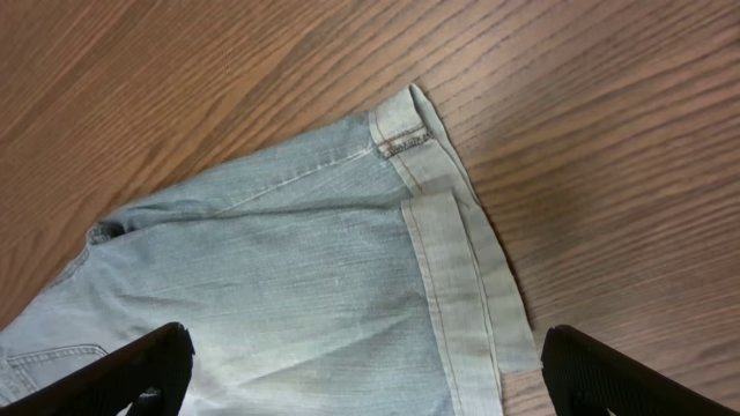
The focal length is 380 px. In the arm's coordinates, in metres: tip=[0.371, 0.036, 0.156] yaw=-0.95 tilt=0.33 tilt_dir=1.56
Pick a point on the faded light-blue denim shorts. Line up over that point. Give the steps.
Faded light-blue denim shorts: pixel (317, 254)
Going straight down, the gripper lands at: (432, 209)
Error right in the picture ~ -0.087 m
Error up in the picture ~ -0.046 m
Picture right, in the arm's axes = (cos(yaw), sin(yaw)) = (cos(-0.95), sin(-0.95)) = (0.582, -0.813)
Picture up, in the arm's axes = (-sin(yaw), cos(yaw)) = (0.813, 0.582)
Move = error right * picture right + error up * picture up = -0.087 * (0.582, -0.813) + (-0.046) * (0.813, 0.582) = (-0.088, 0.044) m
Target = tip + move = (0.371, 0.036) + (-0.088, 0.044) = (0.283, 0.080) m
Distance to move = sqrt((-0.088)**2 + 0.044**2) = 0.098 m
Lined up already (within 0.02 m)? 0.098 >= 0.02, so no
